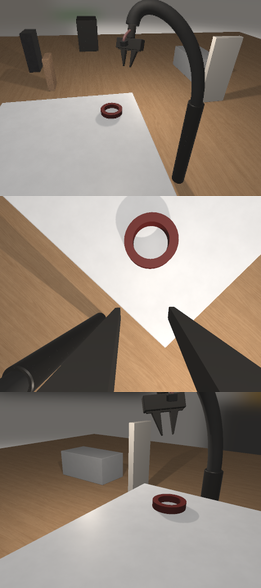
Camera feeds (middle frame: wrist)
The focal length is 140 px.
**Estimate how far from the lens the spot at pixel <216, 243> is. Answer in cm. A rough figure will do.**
31 cm

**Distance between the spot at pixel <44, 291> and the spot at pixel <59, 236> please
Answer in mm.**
855 mm

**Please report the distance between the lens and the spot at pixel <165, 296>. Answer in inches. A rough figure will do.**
13 in

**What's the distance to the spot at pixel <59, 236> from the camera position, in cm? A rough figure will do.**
34 cm

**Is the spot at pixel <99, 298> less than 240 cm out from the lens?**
yes

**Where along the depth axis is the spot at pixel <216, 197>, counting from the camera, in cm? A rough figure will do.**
30 cm

